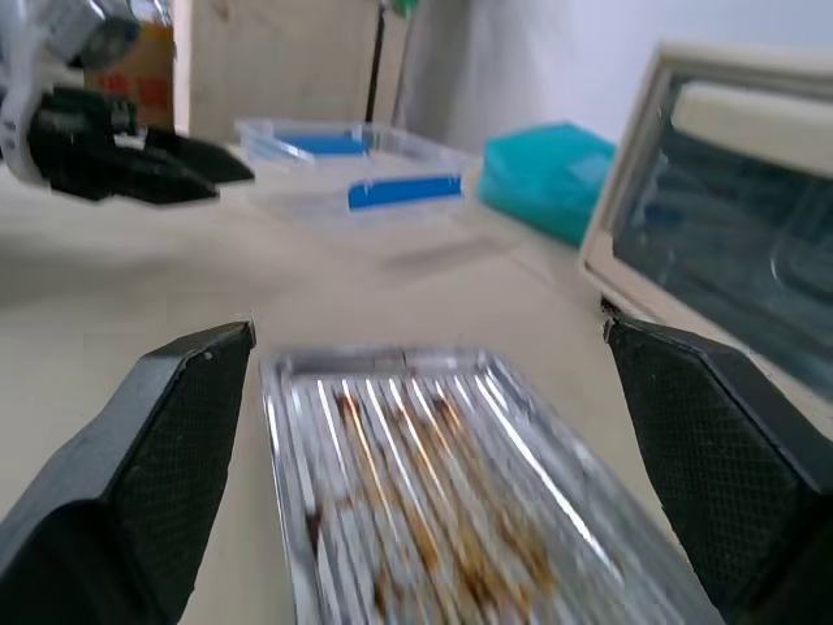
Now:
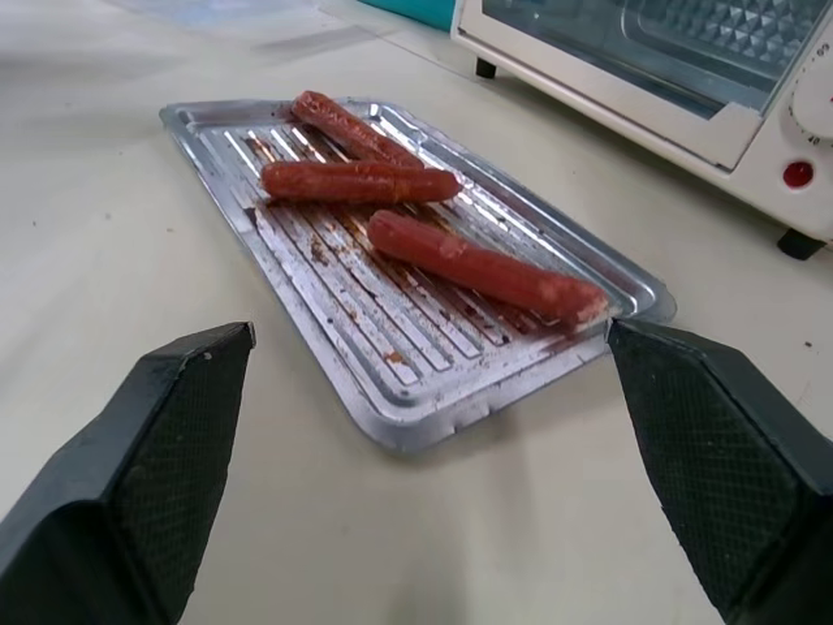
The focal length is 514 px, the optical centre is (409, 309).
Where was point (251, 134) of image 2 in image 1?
[345, 389]
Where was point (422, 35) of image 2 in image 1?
[547, 248]
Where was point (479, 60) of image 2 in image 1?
[603, 298]
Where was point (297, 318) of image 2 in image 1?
out of view
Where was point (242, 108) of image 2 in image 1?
[343, 355]
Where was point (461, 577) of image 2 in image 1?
out of view
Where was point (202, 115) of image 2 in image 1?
[301, 361]
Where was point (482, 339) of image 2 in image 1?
out of view
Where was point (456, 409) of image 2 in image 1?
out of view
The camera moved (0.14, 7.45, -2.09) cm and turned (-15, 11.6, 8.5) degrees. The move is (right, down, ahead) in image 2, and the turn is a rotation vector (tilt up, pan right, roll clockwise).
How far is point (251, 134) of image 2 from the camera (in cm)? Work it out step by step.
Same point in image 1: (345, 389)
Lens distortion: small
Corrected for the turn = (345, 389) rotated by (15, -11.6, -8.5) degrees = (239, 271)
Shift in y = 271 - 134 = 137 px
Pixels from centre = 271 - 309 = -38 px
Depth = (focal length · move down - pixels from centre · move ahead) / shift = (514 · 7.45 - (-38) · (-2.09)) / 137 = (3829.3 - 79.42) / 137 = 3749.88 / 137 = 27.4 cm
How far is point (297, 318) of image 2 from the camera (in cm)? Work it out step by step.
Same point in image 1: out of view, so can't triangulate
Depth ≈ 16.7 cm
